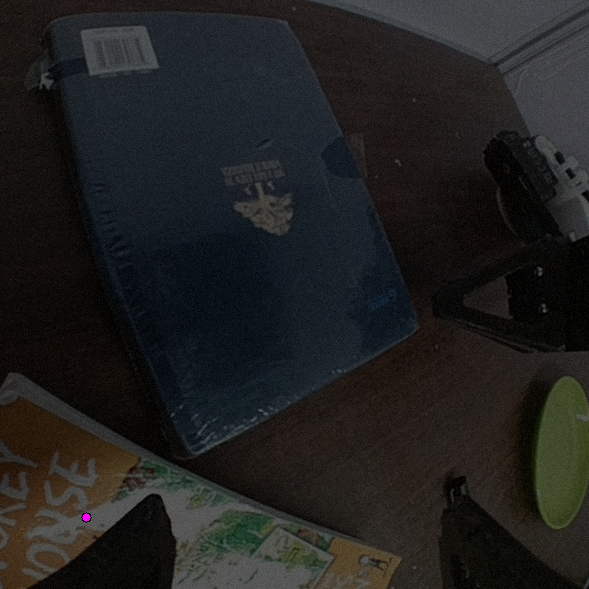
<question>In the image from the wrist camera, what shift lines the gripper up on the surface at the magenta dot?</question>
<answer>7.6 cm to the left, 2.8 cm down.</answer>
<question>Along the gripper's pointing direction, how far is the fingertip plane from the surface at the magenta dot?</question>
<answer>1.3 cm.</answer>
